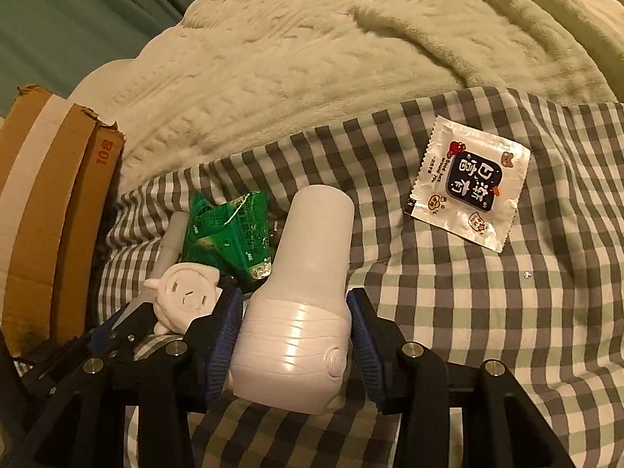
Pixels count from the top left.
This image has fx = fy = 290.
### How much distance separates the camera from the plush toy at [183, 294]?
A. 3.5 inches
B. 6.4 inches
B. 6.4 inches

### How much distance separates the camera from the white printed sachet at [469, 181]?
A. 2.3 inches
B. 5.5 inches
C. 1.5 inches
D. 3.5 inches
B. 5.5 inches

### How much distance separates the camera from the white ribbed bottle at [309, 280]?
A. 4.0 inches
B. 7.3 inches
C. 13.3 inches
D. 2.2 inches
A. 4.0 inches

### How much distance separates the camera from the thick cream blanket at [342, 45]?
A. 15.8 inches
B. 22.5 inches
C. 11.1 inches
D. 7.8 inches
D. 7.8 inches

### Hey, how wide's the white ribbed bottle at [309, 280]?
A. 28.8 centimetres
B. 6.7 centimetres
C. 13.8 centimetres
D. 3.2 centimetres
D. 3.2 centimetres

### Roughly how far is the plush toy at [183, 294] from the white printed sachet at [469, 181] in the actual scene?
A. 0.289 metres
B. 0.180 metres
B. 0.180 metres

